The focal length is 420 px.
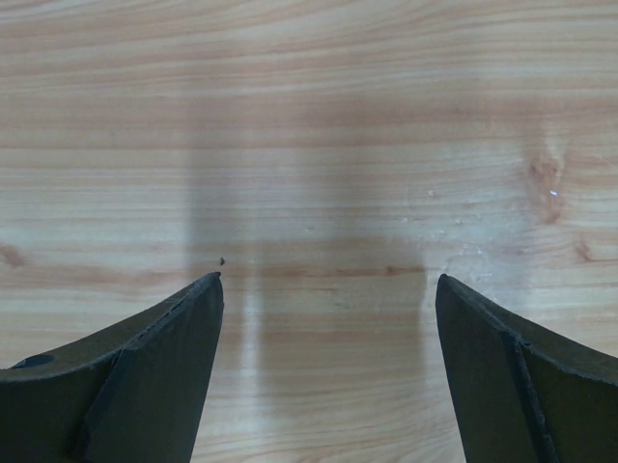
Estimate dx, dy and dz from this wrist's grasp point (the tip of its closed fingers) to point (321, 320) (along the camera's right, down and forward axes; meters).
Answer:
(-0.002, 0.016, 0.014)

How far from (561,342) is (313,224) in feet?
0.31

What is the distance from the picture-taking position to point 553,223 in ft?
0.51

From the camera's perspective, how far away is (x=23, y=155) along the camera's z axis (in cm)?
16.6

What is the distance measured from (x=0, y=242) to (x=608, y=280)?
0.24 metres

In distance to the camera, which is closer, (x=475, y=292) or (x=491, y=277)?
(x=475, y=292)

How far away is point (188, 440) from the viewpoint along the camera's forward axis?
11.6 centimetres

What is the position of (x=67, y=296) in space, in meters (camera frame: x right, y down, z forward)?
(-0.095, 0.026, 0.168)

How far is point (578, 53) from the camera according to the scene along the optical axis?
0.15 m

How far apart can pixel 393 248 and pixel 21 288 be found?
0.481 feet

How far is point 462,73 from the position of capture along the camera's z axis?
0.509 feet

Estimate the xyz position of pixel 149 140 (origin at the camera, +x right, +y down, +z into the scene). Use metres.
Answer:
(-0.061, -0.035, 0.163)

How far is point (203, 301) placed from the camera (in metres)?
0.12

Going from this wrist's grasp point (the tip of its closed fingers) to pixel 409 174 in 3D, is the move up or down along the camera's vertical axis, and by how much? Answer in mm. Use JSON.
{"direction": "up", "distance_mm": 41}

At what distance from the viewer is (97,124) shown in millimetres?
164

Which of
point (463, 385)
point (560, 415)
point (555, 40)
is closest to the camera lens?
point (560, 415)

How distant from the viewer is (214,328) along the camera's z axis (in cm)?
13.9

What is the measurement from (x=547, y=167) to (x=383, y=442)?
0.415 feet

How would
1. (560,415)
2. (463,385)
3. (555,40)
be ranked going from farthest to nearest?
(555,40)
(463,385)
(560,415)

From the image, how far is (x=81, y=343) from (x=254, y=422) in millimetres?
99

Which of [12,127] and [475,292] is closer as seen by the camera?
[475,292]

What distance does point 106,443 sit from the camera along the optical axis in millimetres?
74

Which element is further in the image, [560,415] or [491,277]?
[491,277]

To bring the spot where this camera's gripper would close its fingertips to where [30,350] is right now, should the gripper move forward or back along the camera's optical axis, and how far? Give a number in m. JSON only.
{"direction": "forward", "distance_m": 0.021}

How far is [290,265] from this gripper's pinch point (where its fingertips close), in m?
0.02

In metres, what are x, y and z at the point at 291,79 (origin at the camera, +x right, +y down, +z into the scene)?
(-0.007, -0.057, 0.159)

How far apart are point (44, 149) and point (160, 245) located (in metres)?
0.06
